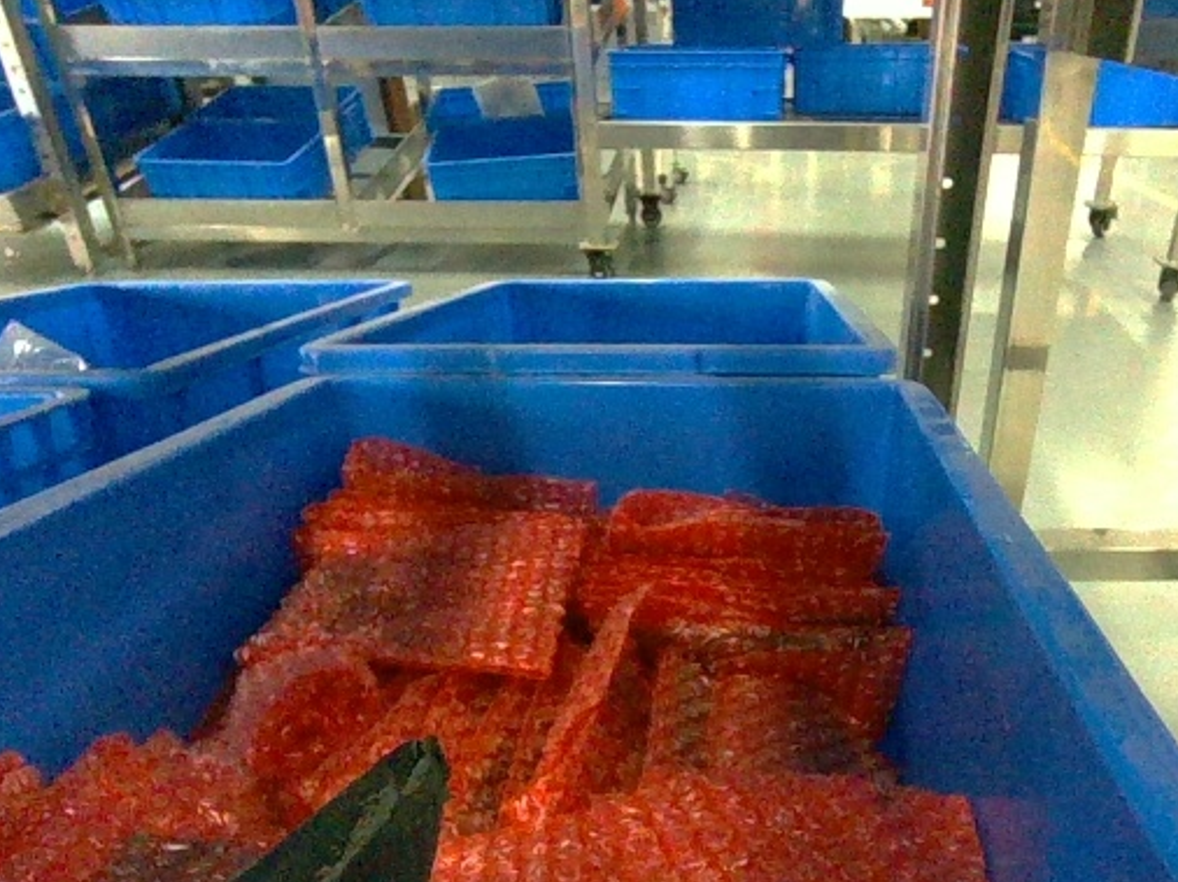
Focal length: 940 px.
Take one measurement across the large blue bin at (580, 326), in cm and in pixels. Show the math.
Real size ~ 35.2 cm
Edge pixels: (357, 326), (874, 326)
Size in pixels = 874 - 357 = 517 px
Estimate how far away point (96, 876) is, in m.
0.240
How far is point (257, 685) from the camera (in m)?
0.359
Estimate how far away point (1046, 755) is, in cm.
22.3
